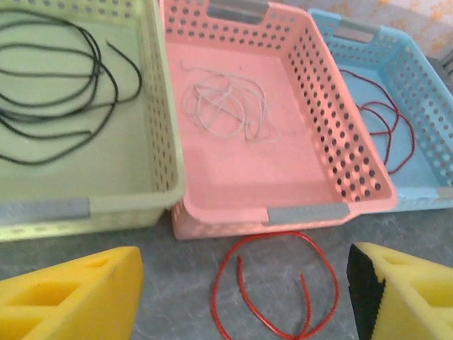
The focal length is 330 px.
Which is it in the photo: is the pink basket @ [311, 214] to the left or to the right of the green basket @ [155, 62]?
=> right
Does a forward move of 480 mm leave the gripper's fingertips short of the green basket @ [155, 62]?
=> No.
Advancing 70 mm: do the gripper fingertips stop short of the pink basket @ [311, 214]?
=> Yes.
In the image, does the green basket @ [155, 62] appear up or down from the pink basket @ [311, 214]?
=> up
